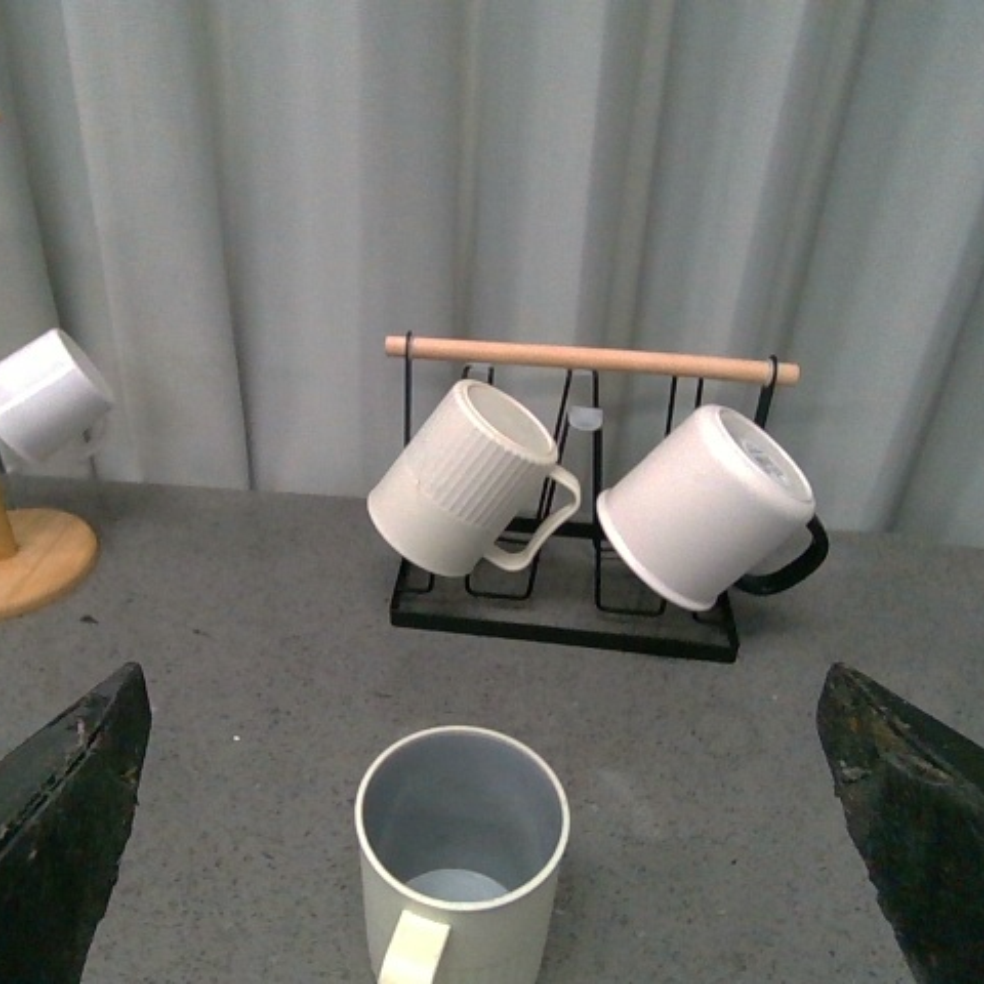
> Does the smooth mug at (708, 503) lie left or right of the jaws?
right
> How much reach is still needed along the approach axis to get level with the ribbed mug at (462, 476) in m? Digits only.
0.34
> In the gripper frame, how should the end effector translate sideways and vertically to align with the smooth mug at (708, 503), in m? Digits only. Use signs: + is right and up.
0.16, -0.15
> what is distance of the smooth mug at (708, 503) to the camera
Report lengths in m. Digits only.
0.44
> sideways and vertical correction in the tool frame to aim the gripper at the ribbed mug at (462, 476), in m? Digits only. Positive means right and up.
0.03, -0.15
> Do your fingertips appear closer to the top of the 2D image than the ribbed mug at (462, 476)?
no
